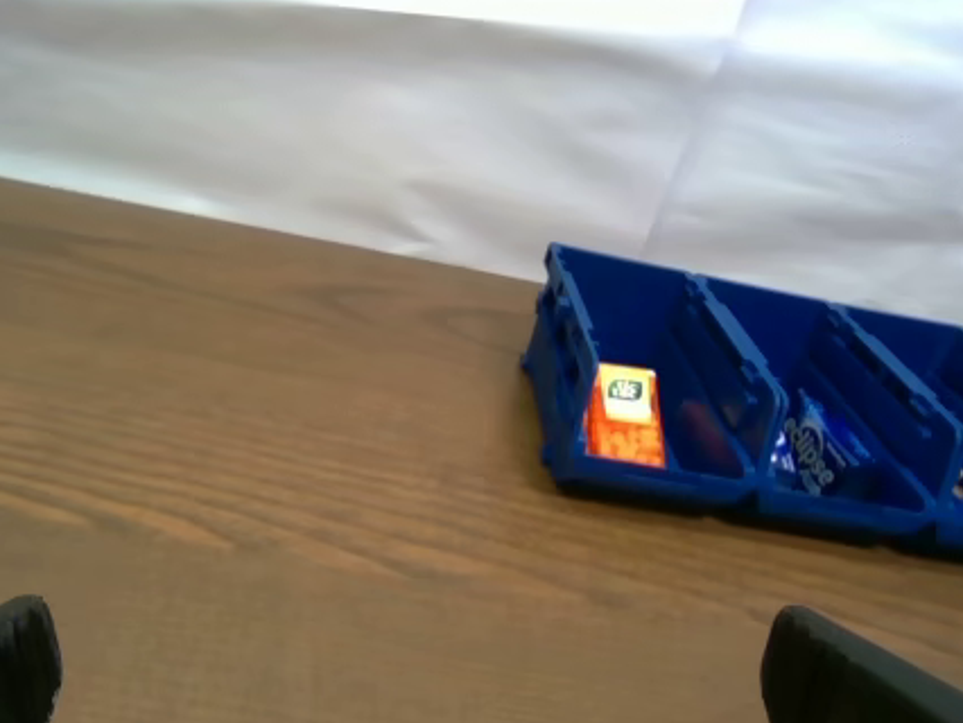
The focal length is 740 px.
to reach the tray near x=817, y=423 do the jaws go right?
Yes
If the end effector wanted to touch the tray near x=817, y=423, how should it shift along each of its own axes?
0.224 meters right / 0.137 meters down / 0.309 meters forward
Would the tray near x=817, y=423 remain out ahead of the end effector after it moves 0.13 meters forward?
Yes
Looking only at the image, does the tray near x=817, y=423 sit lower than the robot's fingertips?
No
